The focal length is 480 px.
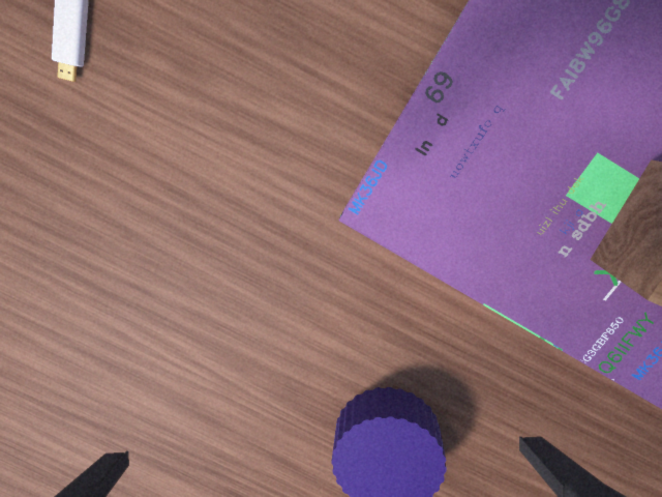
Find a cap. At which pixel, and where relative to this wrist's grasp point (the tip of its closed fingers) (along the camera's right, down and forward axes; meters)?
[388, 446], offset (0.029, 0.040, 0.100)

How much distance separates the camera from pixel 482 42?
0.630 ft

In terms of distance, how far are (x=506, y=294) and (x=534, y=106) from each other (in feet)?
0.272

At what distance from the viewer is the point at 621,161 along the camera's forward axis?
0.656ft

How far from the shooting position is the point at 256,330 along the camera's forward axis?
249mm

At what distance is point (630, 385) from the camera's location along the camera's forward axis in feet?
0.746

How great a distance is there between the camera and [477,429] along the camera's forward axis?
0.253 m

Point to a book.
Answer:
[531, 172]

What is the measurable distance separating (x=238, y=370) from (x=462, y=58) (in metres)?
0.186

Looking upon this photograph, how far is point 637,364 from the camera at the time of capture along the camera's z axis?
0.224 metres

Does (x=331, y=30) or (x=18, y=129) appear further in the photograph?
(x=18, y=129)

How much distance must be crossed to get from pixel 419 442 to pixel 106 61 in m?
0.229

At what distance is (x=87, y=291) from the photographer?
0.251 m

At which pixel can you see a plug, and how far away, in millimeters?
[69, 36], 209 millimeters

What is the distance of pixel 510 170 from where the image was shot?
0.672 ft

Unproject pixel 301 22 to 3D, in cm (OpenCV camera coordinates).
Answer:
(-1.3, -9.7, 20.6)

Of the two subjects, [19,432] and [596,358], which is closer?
[596,358]

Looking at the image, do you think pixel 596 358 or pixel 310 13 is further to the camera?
pixel 596 358

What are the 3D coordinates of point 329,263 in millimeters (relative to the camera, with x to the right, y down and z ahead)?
(-1, 7, 235)

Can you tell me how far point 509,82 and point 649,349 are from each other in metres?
0.139
